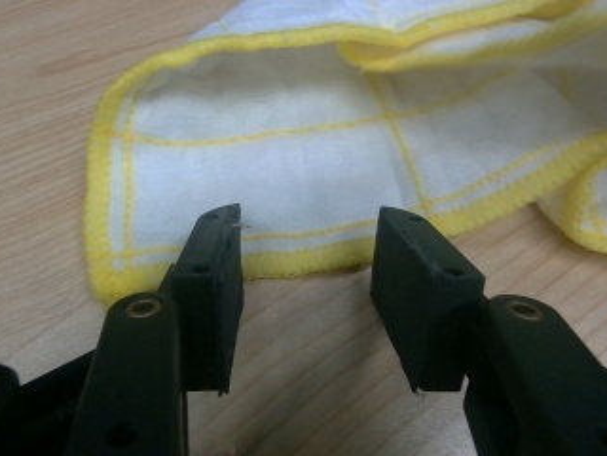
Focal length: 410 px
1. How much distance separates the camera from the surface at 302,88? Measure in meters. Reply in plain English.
Relative to the camera, the surface at 302,88 sits at a depth of 0.136 meters.
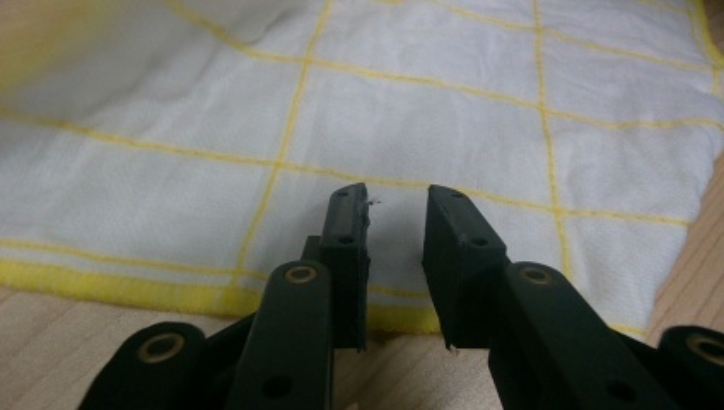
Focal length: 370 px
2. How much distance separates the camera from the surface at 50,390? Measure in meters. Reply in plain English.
Relative to the camera, the surface at 50,390 sits at a depth of 0.087 meters.
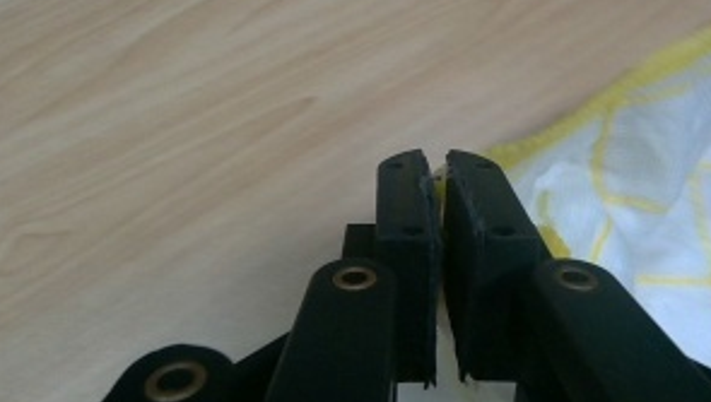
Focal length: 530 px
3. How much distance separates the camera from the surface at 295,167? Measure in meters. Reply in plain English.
Relative to the camera, the surface at 295,167 sits at a depth of 0.179 meters.
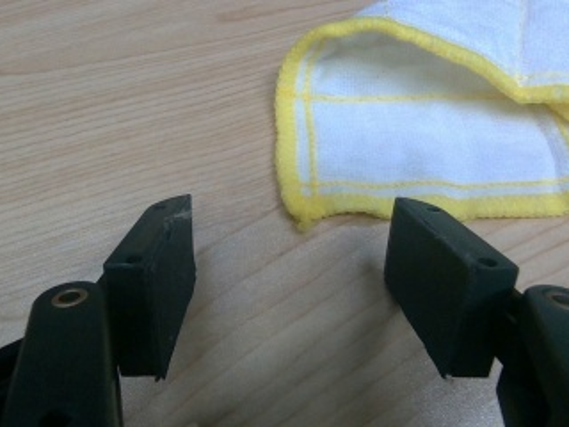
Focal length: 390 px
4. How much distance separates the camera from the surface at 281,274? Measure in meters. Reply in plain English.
Relative to the camera, the surface at 281,274 sits at a depth of 0.107 meters.
